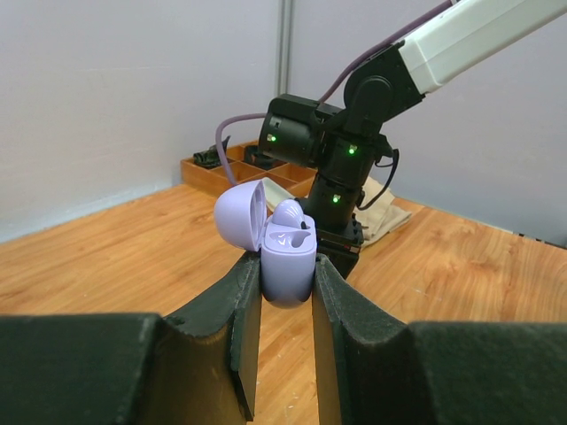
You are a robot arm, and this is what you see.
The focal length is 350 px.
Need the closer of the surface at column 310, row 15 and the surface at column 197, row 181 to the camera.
The surface at column 197, row 181, it seems.
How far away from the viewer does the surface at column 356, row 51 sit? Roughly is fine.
81 cm from the camera.
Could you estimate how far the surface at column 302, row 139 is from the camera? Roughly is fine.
About 36 cm.
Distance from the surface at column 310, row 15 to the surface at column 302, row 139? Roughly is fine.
roughly 64 cm
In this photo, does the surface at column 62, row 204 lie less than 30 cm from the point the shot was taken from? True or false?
false
